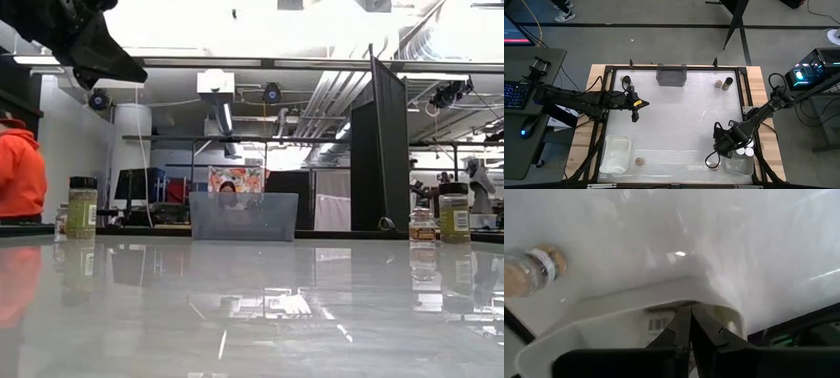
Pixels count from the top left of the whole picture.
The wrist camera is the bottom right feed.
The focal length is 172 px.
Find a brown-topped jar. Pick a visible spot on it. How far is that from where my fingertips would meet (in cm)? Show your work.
Where the fingertips would meet: at (690, 313), depth ≈ 10.9 cm
Brown-topped jar: at (530, 270), depth ≈ 14.6 cm
Ahead = object depth − fingertip depth = 14.6 − 10.9 = 3.7 cm
Right of the fingertips ≈ -13.4 cm
Down from the fingertips ≈ -3.0 cm
Total distance = √(ahead² + right² + down²) = √(3.7² + (-13.4)² + (-3.0)²) = 14.2 cm
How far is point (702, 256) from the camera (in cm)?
20.7
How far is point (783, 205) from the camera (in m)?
0.19
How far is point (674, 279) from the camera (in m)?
0.22
